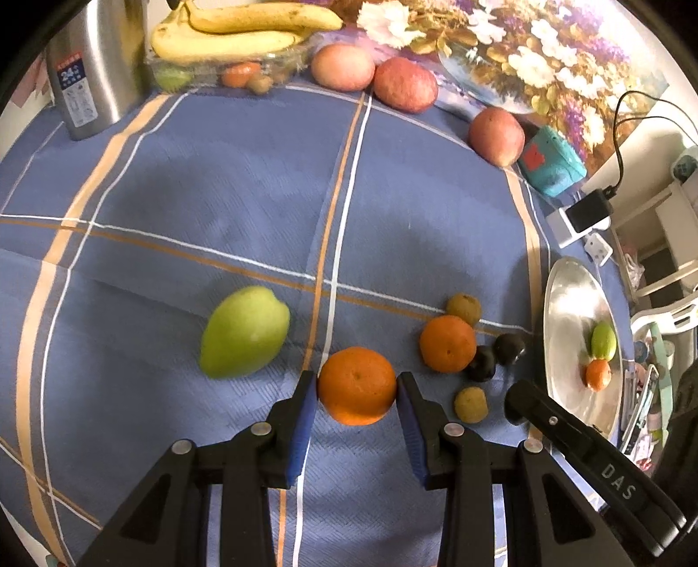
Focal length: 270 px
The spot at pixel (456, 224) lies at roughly 22.2 centimetres from the camera.
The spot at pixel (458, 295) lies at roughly 17.8 centimetres from the camera.
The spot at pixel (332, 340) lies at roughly 15.8 centimetres from the camera.
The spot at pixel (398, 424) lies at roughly 15.0 centimetres from the camera.
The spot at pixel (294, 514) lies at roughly 11.1 centimetres from the camera.
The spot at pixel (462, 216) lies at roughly 22.9 centimetres from the camera.
